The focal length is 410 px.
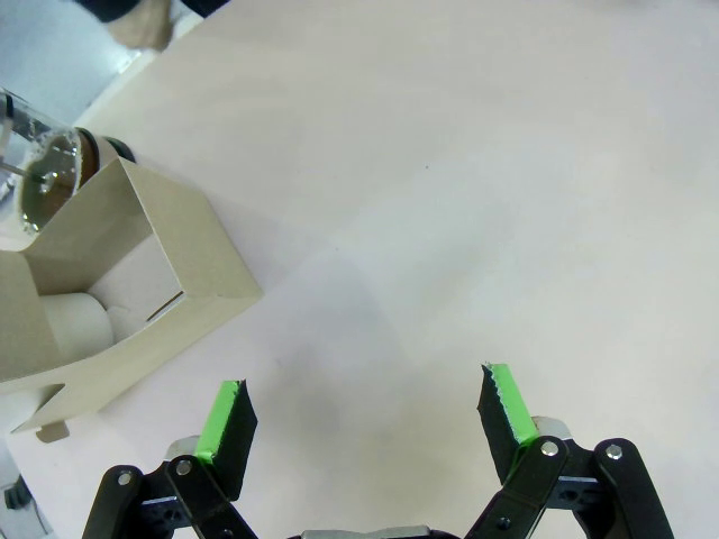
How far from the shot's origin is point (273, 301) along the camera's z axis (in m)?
0.254

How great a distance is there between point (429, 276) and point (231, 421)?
0.153 m

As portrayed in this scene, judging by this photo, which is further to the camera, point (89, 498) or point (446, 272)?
point (89, 498)

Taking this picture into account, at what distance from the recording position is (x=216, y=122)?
0.270 meters

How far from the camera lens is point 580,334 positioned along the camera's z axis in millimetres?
224

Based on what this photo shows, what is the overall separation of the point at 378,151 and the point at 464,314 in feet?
0.378

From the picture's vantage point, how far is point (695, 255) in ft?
0.699

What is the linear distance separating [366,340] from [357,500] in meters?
0.107

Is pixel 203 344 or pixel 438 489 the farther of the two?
pixel 203 344

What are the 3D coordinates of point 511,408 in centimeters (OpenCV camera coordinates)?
(4.7, 4.1, 11.6)

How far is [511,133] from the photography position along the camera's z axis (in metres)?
0.239

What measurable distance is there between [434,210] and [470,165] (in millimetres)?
37

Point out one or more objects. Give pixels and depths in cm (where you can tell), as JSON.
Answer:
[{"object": "glass pitcher", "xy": [45, 167]}, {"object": "carrier", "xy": [146, 265], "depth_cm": 26.9}]

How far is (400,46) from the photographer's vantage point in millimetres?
254

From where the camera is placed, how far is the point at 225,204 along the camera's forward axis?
264mm

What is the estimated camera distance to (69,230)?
19.3cm

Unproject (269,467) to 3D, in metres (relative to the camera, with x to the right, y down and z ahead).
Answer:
(-0.060, 0.128, 0.247)
